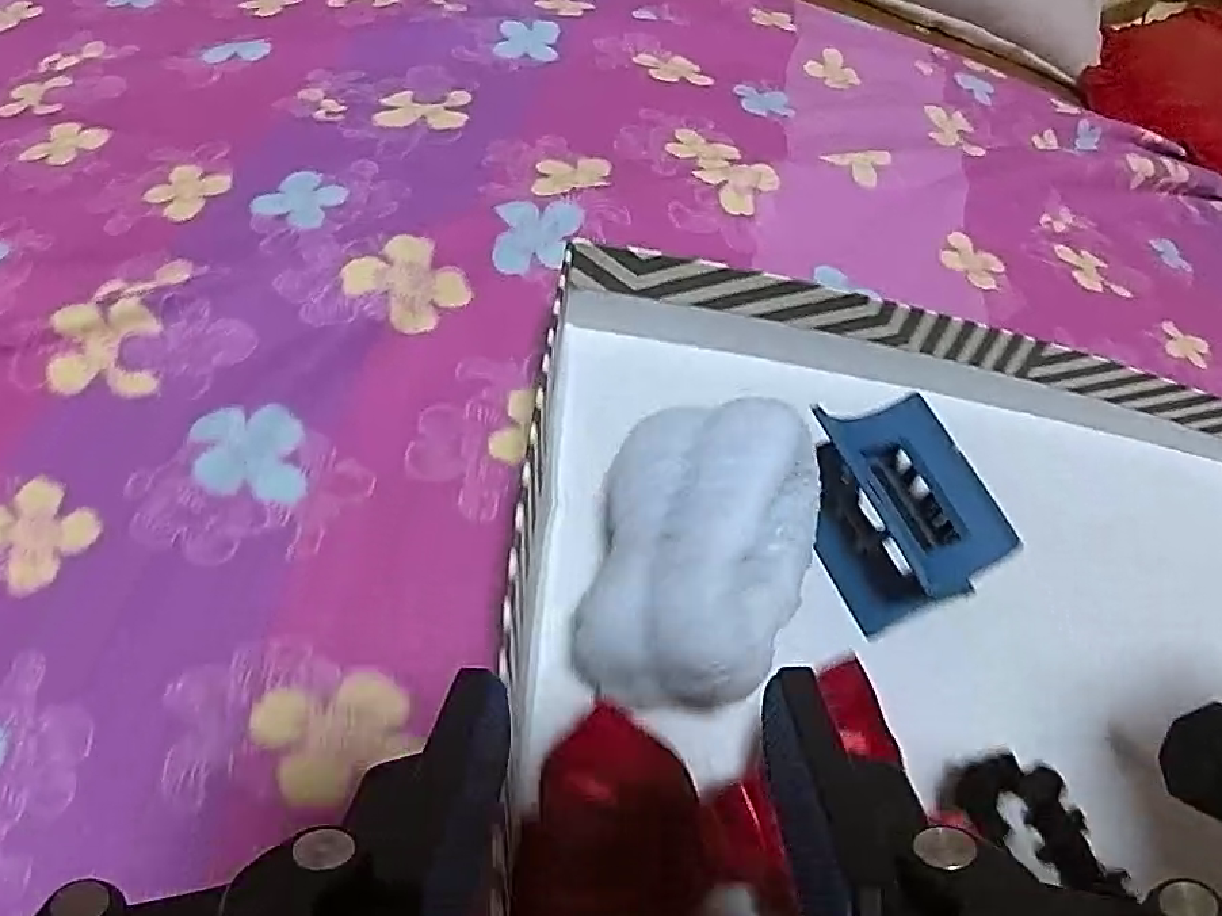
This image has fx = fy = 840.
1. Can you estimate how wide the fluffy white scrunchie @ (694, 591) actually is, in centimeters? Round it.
5
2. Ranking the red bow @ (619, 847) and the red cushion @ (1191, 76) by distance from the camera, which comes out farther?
red cushion
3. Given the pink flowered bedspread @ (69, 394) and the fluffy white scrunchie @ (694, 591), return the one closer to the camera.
fluffy white scrunchie
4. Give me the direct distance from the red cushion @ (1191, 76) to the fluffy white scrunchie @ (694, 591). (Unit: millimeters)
856
